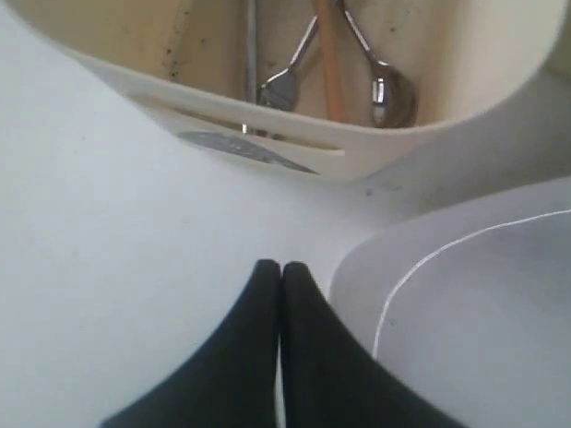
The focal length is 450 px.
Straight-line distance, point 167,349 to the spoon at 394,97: 19.5cm.
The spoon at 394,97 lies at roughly 26.9cm from the camera.
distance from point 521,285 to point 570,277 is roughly 2.7cm
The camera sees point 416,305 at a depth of 25.5cm.
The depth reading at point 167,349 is 25.7cm.
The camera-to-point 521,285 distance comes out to 25.6cm.
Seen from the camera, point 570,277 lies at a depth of 25.6cm.
